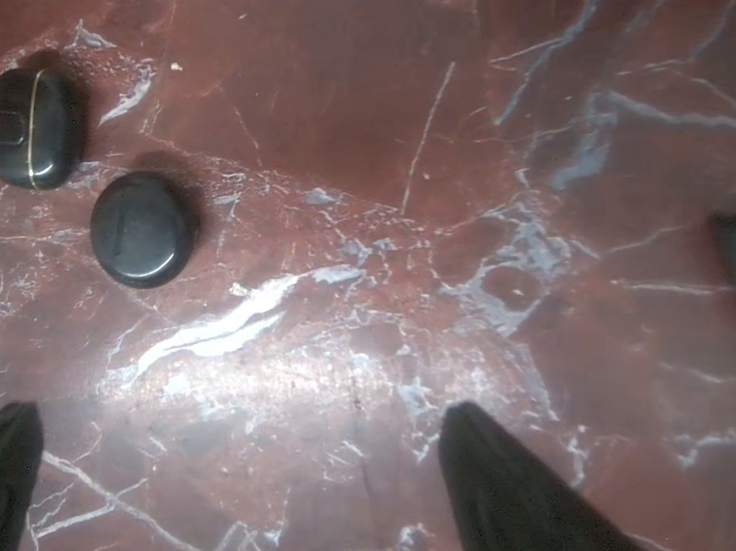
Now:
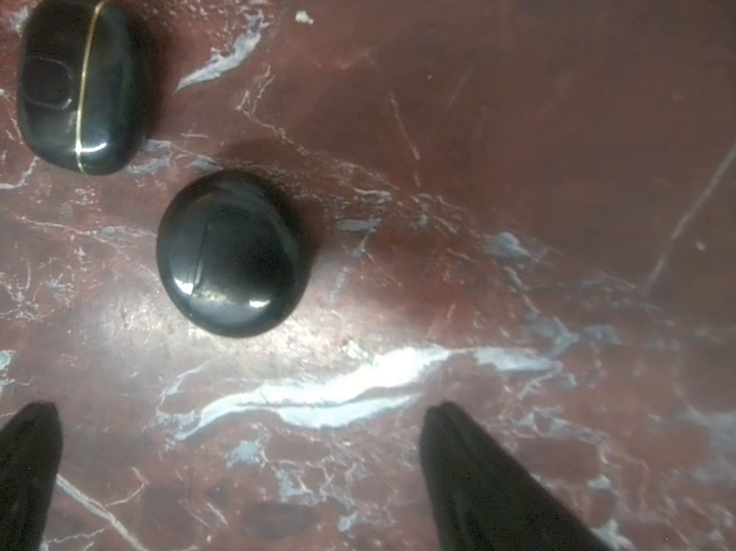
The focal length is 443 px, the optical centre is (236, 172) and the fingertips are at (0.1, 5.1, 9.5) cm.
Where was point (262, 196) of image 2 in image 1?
[160, 187]
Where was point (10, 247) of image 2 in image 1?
out of view
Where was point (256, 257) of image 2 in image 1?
[158, 228]
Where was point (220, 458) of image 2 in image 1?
[155, 397]
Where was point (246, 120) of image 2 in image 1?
[147, 139]
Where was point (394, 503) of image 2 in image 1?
[280, 401]
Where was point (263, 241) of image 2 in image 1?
[161, 216]
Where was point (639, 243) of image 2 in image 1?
[393, 181]
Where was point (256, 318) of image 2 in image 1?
[163, 270]
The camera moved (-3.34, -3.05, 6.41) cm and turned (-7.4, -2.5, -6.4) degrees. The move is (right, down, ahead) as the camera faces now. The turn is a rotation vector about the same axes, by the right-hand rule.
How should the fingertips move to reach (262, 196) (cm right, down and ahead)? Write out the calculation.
Same point in image 1: (160, 187)
Lens distortion: small
With the camera's turn undone = (160, 187) rotated by (7.4, 2.5, 6.4) degrees = (181, 122)
Shift in x = 181 − 262 = -81 px
Pixels from centre = 181 − 236 = -55 px
Depth = (focal length × move right − pixels from centre × move ahead) ÷ shift = (443 × (-3.34) − (-55) × 6.41) ÷ (-81) = (-1479.62 − (-352.55)) ÷ (-81) = -1127.07 ÷ (-81) = 13.9 cm
Right of the camera = (x − centre x) × depth ÷ focal length = (262 − 236) × 13.9 ÷ 443 = 0.8 cm
Down from the camera = (y − centre y) × depth ÷ focal length = (196 − 172) × 13.9 ÷ 443 = 0.8 cm
From the fingertips = (right, down, depth) − fingertips = (0.8, 0.8, 13.9) − (0.1, 5.1, 9.5) = (0.7, -4.3, 4.4) cm
Between the fingers? no
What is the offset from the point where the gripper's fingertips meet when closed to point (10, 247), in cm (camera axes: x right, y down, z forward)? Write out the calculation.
Same point in image 1: out of view, so can't triangulate
Depth by eye ≈ 18.2 cm
Right of the camera ≈ -9.3 cm
Down from the camera ≈ 2.9 cm
From the fingertips = (right, down, depth) − fingertips = (-9.3, 2.9, 18.2) − (0.1, 5.1, 9.5) = (-9.4, -2.2, 8.7) cm
Between the fingers? no
